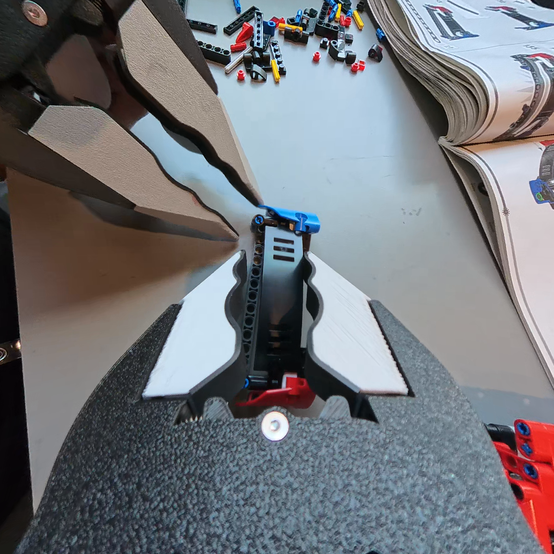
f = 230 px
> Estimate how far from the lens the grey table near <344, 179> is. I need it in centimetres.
19.1 cm.
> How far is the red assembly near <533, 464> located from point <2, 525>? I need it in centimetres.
33.8 cm.
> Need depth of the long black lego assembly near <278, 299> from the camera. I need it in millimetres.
129 mm.
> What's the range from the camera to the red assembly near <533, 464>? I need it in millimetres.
100 mm.
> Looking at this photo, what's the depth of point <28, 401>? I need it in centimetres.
12.6 cm.
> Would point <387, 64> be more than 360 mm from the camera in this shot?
No.
